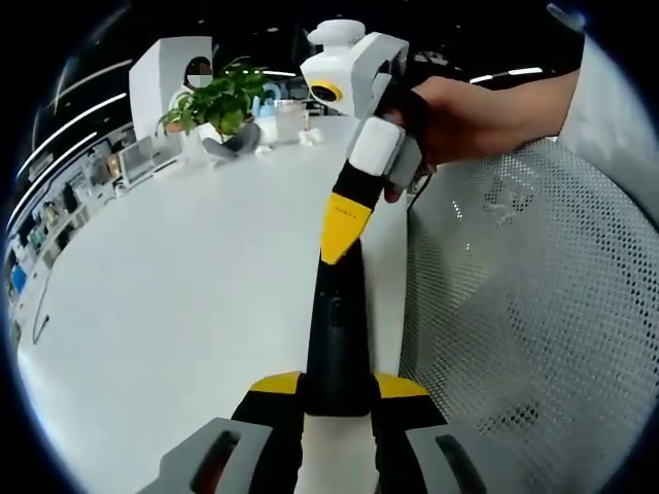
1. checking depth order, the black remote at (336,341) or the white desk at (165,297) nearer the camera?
The black remote
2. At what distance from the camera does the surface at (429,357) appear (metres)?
0.147 m
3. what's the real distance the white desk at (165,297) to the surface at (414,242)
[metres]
0.274 m
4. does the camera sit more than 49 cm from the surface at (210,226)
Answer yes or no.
No
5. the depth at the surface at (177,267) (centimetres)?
19.5 cm
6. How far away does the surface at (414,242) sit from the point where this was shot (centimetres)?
23.4 cm
